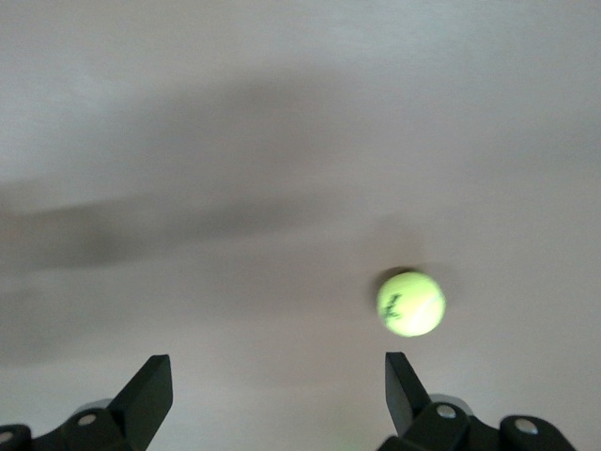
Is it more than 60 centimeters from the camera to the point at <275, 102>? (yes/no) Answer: no
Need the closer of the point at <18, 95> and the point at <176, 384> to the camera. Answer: point at <18, 95>
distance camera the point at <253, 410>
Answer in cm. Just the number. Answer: 53.3
